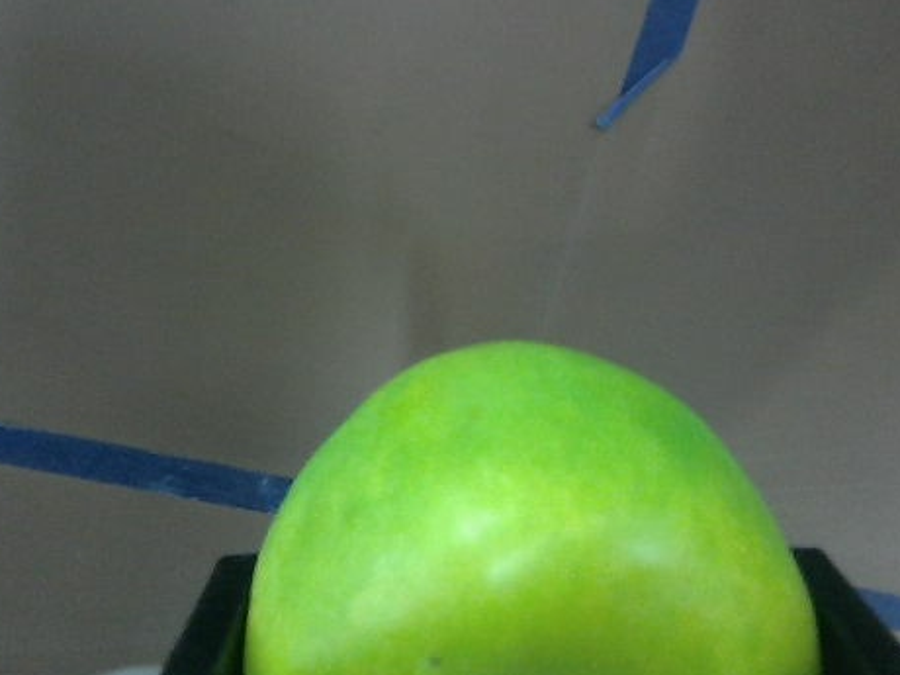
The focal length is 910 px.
What is the distance that the fingertips are from the green apple, in centimeters?
4.0
